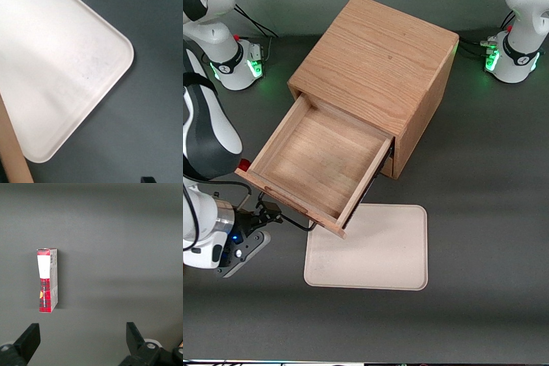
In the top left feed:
the spot at (x=168, y=60) distance from viewpoint	40.3 centimeters
the spot at (x=143, y=2) distance from viewpoint	40.4 centimeters
the spot at (x=135, y=121) distance from viewpoint	41.7 centimeters
the spot at (x=29, y=98) distance from viewpoint	44.4 centimeters
the spot at (x=107, y=161) distance from viewpoint	42.8 centimeters
the spot at (x=5, y=146) distance from viewpoint	22.6 centimeters
